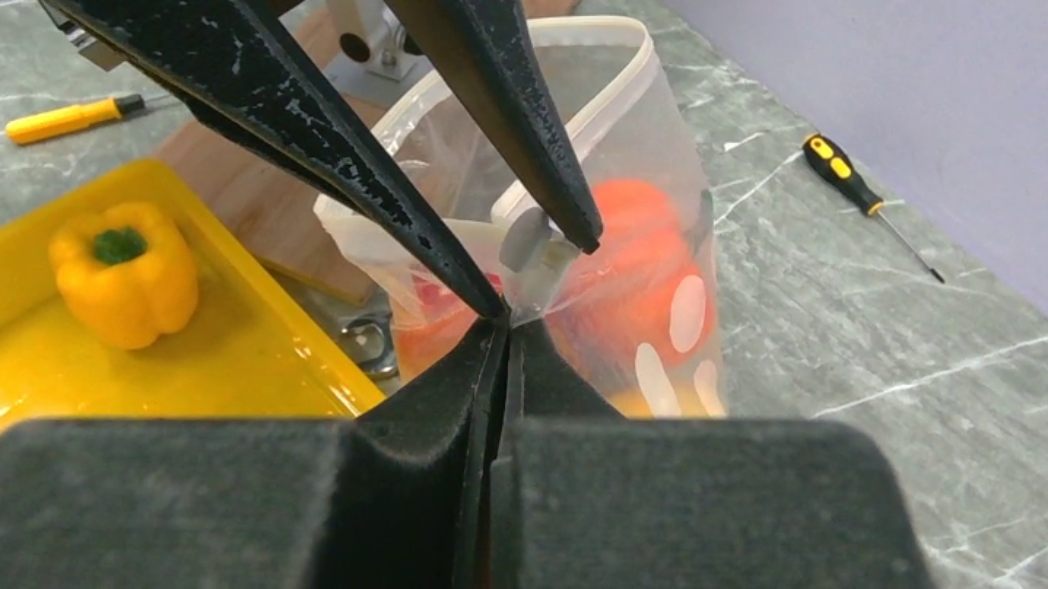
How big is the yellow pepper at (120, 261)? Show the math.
Real size ~ 8.1 cm
Edge pixels: (98, 214), (156, 337)
Size in the image = sqrt((156 - 98)**2 + (337 - 214)**2) = 136 px
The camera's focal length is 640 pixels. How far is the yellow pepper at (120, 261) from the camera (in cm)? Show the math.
Distance from the camera = focal length * real size / size in the image = 640 * 8.1 / 136 = 38.1 cm
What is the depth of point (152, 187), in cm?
41.9
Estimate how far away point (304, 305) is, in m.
0.436
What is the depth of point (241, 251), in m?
0.389
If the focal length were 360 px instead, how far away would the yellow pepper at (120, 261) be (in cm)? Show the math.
Distance from the camera = focal length * real size / size in the image = 360 * 8.1 / 136 = 21.4 cm
